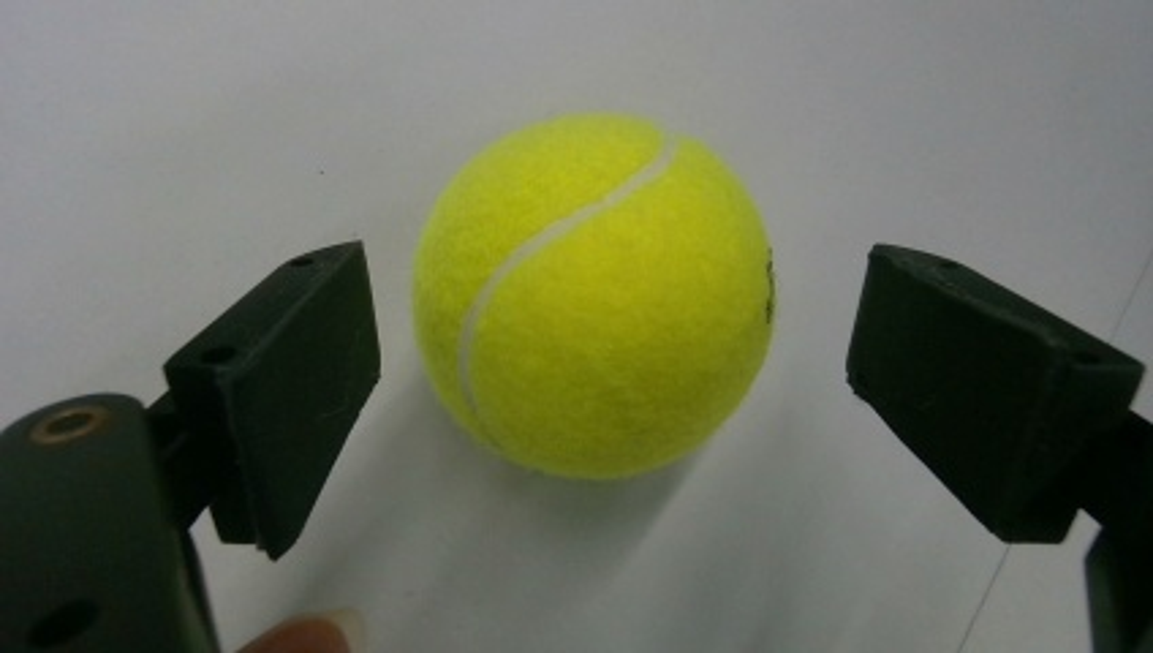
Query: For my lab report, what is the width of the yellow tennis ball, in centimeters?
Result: 5.8
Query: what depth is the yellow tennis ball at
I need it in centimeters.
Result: 8.1
